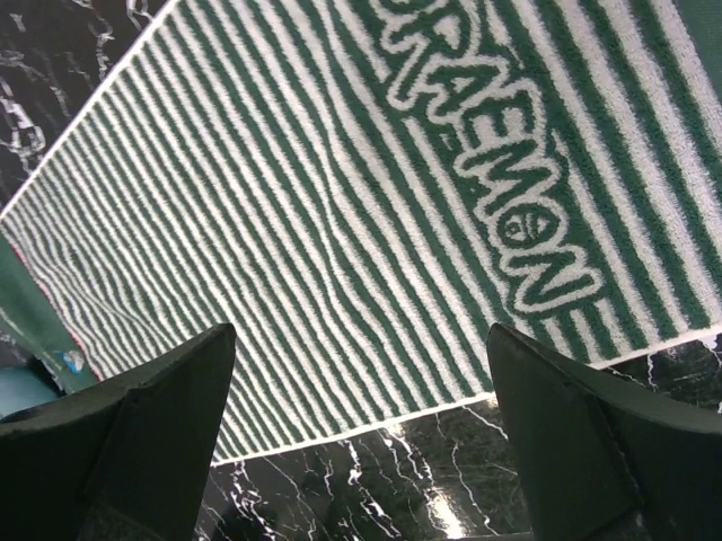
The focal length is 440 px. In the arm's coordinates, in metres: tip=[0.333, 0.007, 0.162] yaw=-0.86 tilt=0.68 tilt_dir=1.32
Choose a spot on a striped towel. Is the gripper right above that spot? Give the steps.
Striped towel: pixel (367, 180)
Where the gripper would land: (464, 235)
Error right in the image ≈ -0.065 m
Error up in the image ≈ 0.032 m
Image right, in the arm's axes = (cos(yaw), sin(yaw)) = (cos(-0.86), sin(-0.86)) = (0.652, -0.758)
Image up, in the arm's axes = (-sin(yaw), cos(yaw)) = (0.758, 0.652)
Move = error right × image right + error up × image up = -0.065 × (0.652, -0.758) + 0.032 × (0.758, 0.652) = (-0.018, 0.070) m
New position = tip + move = (0.333, 0.007) + (-0.018, 0.070) = (0.315, 0.077) m
Distance to move = √((-0.018)² + 0.070²) = 0.072 m
Lined up (within 0.02 m)? 0.072 ≥ 0.02, so no
